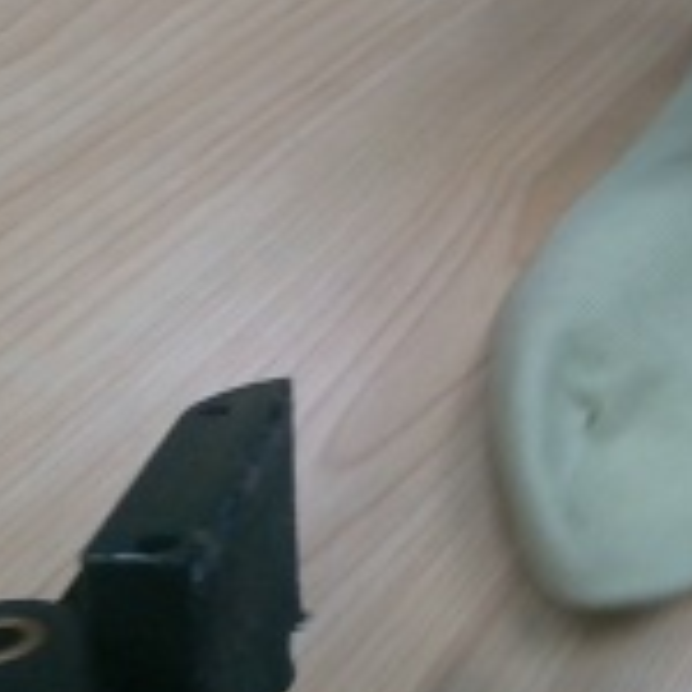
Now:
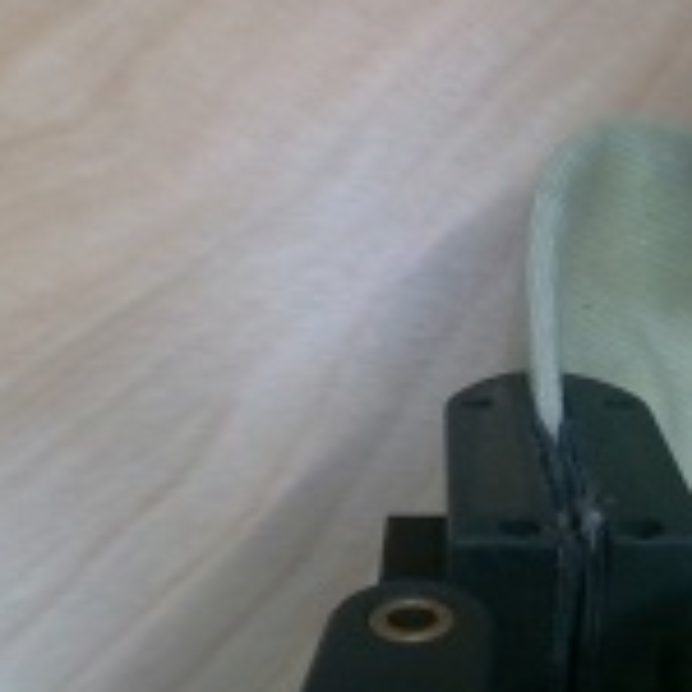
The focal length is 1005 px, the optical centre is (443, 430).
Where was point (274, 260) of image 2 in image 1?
out of view
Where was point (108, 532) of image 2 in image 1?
out of view
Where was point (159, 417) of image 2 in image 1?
out of view
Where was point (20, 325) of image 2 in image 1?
out of view
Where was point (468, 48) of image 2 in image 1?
out of view
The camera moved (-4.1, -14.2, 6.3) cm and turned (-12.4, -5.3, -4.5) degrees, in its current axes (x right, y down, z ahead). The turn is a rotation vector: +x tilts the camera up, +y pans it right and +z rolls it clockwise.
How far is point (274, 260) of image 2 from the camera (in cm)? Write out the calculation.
Same point in image 1: out of view, so can't triangulate
Depth ≈ 14.2 cm
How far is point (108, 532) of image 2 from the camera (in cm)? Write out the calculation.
Same point in image 1: out of view, so can't triangulate
Depth ≈ 12.5 cm
